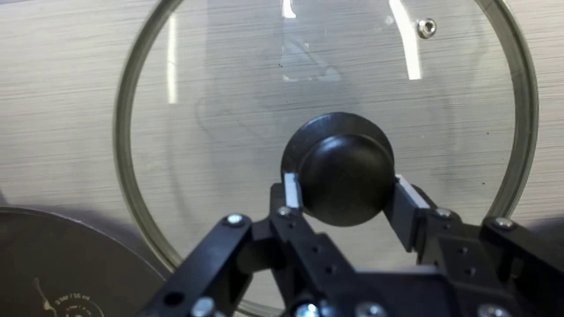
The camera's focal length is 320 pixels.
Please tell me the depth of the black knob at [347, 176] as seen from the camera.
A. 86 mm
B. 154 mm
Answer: B
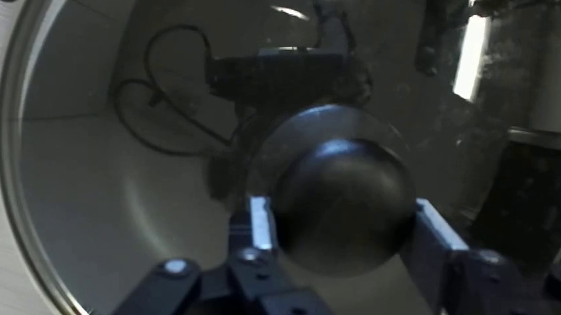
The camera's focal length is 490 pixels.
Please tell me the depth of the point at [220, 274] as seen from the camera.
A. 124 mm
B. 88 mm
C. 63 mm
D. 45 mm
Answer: A
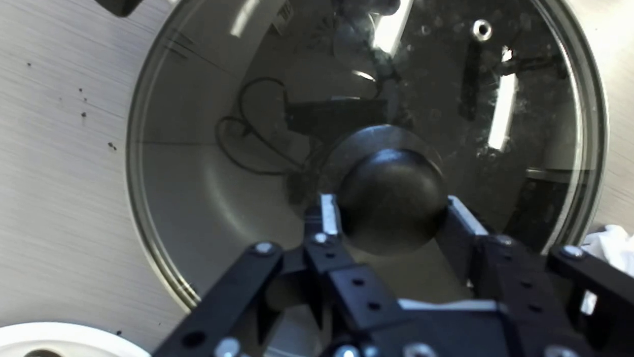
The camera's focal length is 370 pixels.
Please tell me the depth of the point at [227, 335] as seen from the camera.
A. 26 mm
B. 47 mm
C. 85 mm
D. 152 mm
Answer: C
